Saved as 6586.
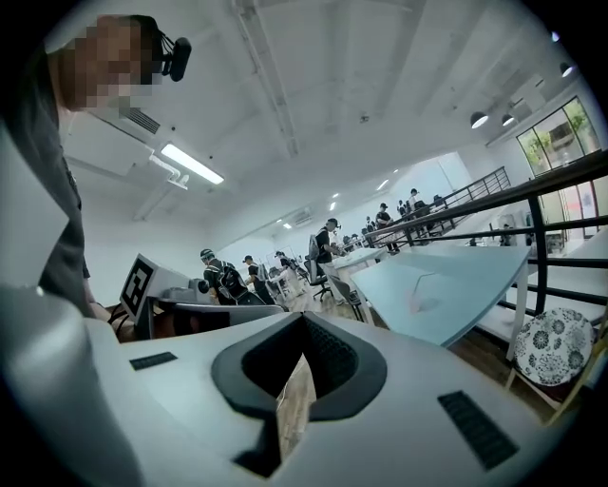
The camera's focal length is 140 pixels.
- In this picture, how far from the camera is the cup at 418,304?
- The photo places the cup at 418,304 at a depth of 0.52 m.
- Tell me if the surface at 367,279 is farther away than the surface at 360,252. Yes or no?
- no
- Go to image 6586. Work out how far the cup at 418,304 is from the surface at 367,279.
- A straight line from the cup at 418,304 to the surface at 367,279 would be 0.63 m long.
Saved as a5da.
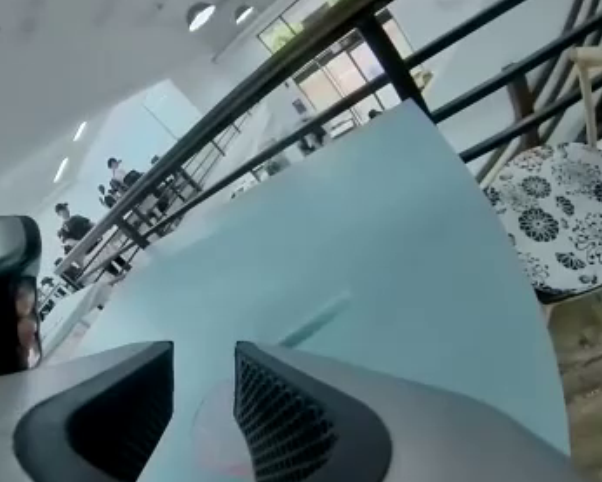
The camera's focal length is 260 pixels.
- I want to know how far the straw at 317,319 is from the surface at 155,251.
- Straight-line distance, the straw at 317,319 to the surface at 155,251: 0.98 m.
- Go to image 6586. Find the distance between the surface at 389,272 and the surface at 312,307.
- The vector from the surface at 389,272 to the surface at 312,307 has a length of 2.34 m.
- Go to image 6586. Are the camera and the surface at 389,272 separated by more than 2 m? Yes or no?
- no
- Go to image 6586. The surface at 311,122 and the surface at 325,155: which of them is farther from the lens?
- From the camera's viewpoint, the farther of the surface at 311,122 and the surface at 325,155 is the surface at 325,155.
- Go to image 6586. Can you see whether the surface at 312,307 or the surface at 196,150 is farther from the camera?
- Given the surface at 312,307 and the surface at 196,150, the farther one from the lens is the surface at 312,307.
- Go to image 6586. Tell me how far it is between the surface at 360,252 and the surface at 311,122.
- The 3D distance between the surface at 360,252 and the surface at 311,122 comes to 2.81 m.
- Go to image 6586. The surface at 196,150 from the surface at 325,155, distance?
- A string stretched from the surface at 196,150 to the surface at 325,155 would measure 2.79 m.
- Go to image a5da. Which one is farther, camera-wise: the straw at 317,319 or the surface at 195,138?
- From the camera's viewpoint, the farther of the straw at 317,319 and the surface at 195,138 is the surface at 195,138.
